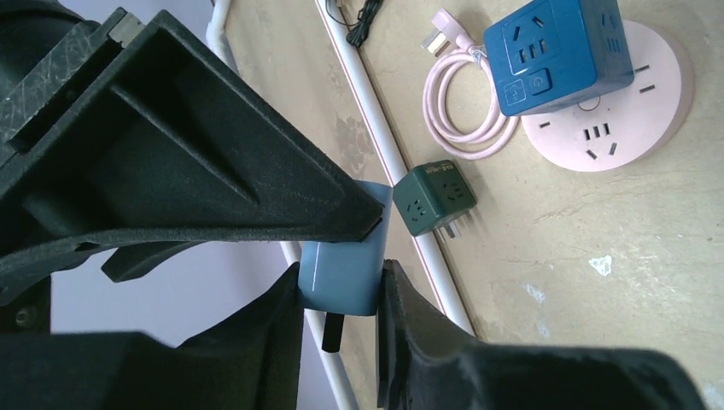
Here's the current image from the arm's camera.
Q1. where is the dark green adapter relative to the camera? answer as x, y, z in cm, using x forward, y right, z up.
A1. (34.8, 6.2, 1.1)

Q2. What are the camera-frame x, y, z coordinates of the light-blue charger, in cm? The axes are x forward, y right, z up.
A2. (11.2, -0.8, -1.9)

